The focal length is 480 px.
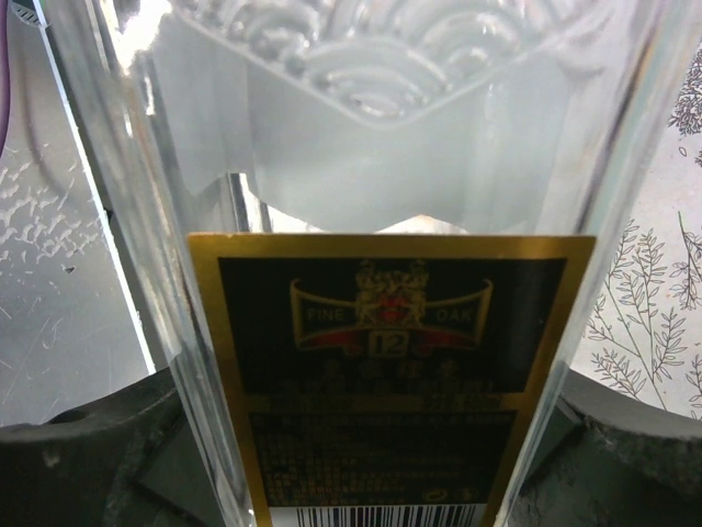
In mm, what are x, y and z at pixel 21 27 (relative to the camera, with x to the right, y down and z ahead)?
(-289, -206, 425)

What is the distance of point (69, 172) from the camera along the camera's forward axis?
412mm

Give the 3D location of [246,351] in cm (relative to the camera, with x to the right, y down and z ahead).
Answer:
(-1.4, 1.2, 6.5)

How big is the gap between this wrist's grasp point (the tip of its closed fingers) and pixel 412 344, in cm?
8.6

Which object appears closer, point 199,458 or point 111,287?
point 199,458

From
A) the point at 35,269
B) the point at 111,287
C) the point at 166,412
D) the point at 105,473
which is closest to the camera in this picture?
the point at 105,473

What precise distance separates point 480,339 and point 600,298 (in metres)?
0.239

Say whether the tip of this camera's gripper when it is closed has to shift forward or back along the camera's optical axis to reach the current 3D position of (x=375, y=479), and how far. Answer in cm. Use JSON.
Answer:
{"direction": "back", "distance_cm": 7.1}

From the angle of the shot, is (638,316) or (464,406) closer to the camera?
(464,406)

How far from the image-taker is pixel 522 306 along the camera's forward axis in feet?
0.196

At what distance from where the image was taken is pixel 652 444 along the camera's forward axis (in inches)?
1.94

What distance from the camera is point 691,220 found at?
0.246 m

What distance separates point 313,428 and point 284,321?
0.80 inches

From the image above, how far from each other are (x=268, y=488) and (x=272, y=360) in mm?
28

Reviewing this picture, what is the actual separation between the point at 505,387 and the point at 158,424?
0.055 meters

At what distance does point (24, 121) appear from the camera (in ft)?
1.411

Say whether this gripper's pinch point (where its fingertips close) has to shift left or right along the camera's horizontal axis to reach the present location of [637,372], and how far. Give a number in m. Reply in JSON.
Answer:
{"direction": "right", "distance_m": 0.158}

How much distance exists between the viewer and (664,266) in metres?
0.252

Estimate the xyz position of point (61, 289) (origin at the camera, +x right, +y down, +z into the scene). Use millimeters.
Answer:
(-254, 23, 423)

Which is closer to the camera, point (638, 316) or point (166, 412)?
point (166, 412)

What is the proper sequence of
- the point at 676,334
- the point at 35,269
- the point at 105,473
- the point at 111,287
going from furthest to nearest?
the point at 35,269 → the point at 111,287 → the point at 676,334 → the point at 105,473

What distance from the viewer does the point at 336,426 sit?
72mm

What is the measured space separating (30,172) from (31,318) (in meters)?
0.132

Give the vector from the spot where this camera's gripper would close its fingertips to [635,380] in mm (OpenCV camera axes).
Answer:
(157, 46, 112)

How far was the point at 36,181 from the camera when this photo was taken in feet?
1.406

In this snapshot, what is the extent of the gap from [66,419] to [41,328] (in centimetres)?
43.0

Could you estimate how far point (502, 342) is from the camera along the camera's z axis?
63 mm
